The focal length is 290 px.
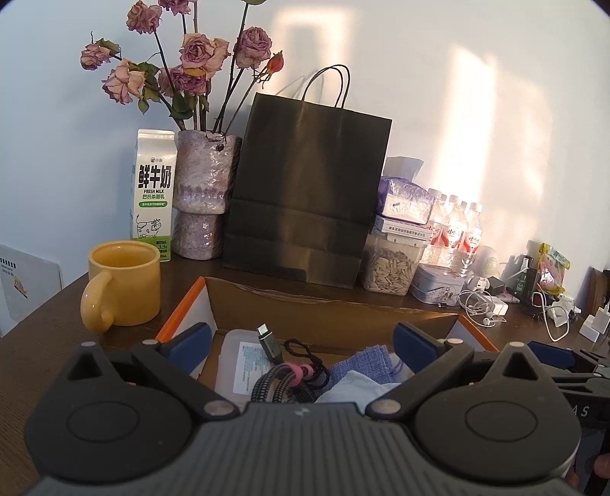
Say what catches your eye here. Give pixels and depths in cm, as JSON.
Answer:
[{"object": "carton", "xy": [153, 190], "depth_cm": 42.9}, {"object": "box", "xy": [336, 305], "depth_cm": 31.6}]

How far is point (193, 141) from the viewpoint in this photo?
0.45 m

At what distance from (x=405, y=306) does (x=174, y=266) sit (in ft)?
1.44

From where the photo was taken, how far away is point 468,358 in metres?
0.08

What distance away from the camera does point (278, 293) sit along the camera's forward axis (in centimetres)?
31.3

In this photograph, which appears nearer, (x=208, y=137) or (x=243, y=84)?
(x=208, y=137)

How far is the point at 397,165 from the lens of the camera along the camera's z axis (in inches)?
21.19

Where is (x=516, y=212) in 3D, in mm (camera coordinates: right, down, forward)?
(608, -120, 638)

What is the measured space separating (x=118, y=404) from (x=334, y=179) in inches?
19.14

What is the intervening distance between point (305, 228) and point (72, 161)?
0.66m

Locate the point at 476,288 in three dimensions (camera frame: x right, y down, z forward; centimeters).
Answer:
(45.3, 8.9, 64.3)

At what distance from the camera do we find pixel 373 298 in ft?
1.73

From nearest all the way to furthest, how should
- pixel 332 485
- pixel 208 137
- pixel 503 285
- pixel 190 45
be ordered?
pixel 332 485, pixel 190 45, pixel 208 137, pixel 503 285

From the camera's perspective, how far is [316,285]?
1.752 ft

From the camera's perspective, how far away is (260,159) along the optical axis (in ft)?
1.58

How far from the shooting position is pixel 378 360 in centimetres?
20.9

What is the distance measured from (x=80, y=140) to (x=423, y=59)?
88.6 centimetres

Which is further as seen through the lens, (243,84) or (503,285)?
(503,285)
